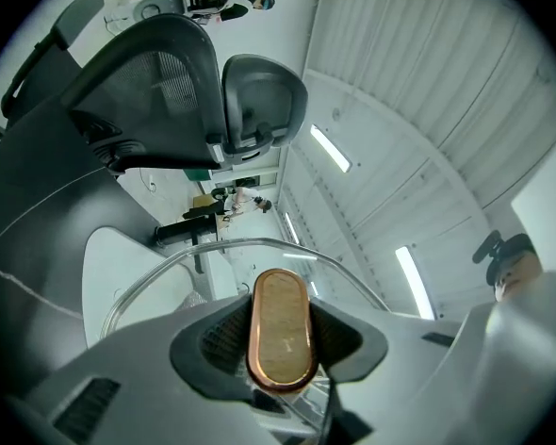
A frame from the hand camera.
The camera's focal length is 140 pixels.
From where this photo was taken, how far away is the spot at (290, 286)?
(a) 0.11 m
(b) 0.26 m
(c) 0.17 m

a

which of the spot at (267, 354) and the spot at (400, 302) does the camera see from farther away
(a) the spot at (267, 354)
(b) the spot at (400, 302)

b

Based on this photo, what's the distance between the spot at (290, 286) and the spot at (269, 181)?
(a) 10.17 m
(b) 5.17 m

b

Using depth, how far is the spot at (400, 302) from the spot at (267, 354)?
(a) 1.38 m
(b) 2.77 m
(c) 5.56 m
(d) 11.17 m

b

how far is it the spot at (230, 103) to the spot at (286, 151)
(a) 8.08 m
(b) 14.75 m
(c) 4.42 m

c

By what amount is the spot at (269, 181) deeper than the spot at (326, 157)?
(a) 1.28 m
(b) 2.31 m

b

Give me the range from the camera to the spot at (230, 103).
(a) 0.09 m
(b) 0.40 m
(c) 0.83 m
(d) 0.19 m

d

